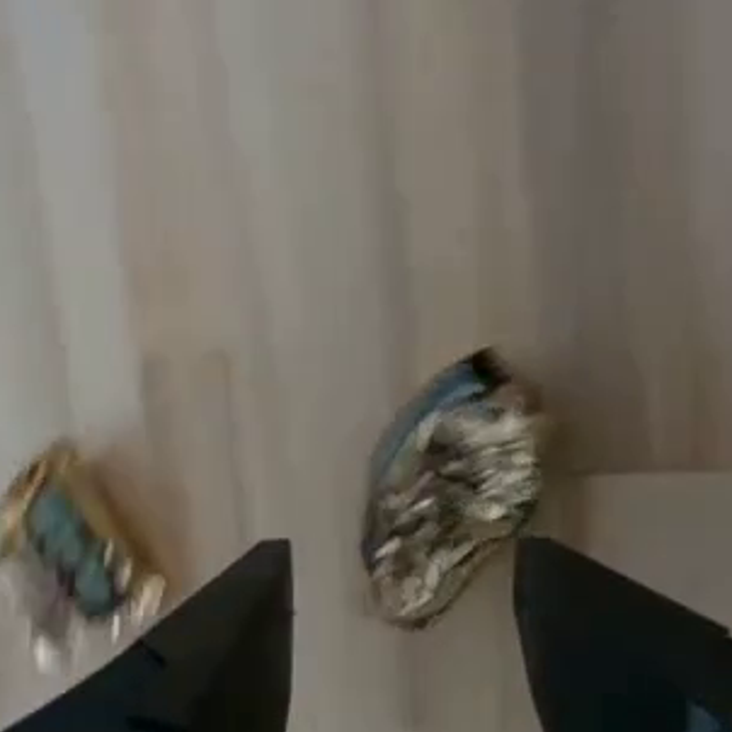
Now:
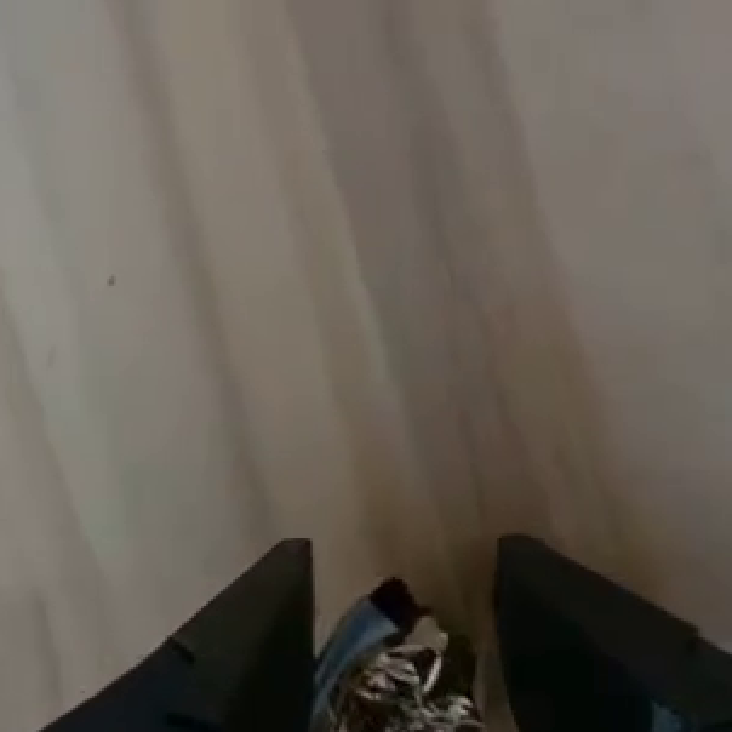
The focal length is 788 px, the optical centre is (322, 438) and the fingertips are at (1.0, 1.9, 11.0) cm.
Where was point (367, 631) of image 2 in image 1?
[457, 389]
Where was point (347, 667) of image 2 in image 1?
[434, 415]
